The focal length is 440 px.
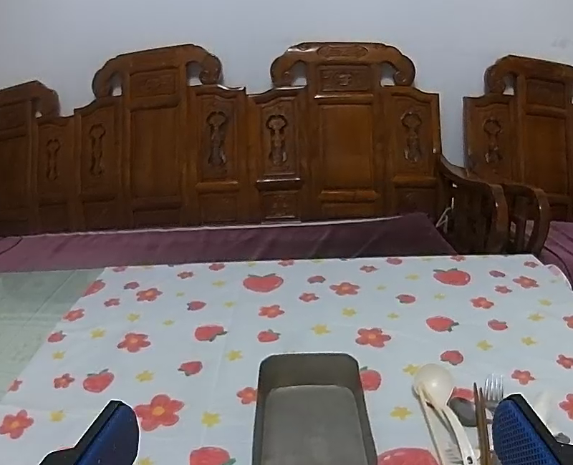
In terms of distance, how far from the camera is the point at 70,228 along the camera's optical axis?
1.632 meters

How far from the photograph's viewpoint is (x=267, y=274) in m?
0.905

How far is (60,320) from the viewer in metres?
0.753

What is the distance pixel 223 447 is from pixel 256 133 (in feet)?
4.158

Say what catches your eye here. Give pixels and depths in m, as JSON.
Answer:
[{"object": "empty grey metal tray", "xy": [312, 432], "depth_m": 0.478}, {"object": "carved wooden sofa", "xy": [202, 192], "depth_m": 1.595}]

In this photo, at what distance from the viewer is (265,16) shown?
1504 mm

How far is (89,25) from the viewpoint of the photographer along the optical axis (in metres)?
1.524

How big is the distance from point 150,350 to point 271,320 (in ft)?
0.684

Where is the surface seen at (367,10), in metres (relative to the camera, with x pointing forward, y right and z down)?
(1.478, 0.284, -0.837)

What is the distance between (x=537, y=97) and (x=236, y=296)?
1430mm

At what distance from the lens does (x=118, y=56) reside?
1.542 metres

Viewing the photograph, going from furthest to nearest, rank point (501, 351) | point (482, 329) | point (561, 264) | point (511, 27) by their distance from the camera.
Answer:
point (511, 27) > point (561, 264) > point (482, 329) > point (501, 351)

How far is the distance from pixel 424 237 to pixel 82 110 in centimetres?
137.7

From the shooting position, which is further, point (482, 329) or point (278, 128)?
point (278, 128)

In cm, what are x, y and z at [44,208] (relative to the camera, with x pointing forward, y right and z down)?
(163.2, -100.2, -12.1)

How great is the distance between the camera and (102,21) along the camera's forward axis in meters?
1.520

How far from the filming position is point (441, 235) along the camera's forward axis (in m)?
1.398
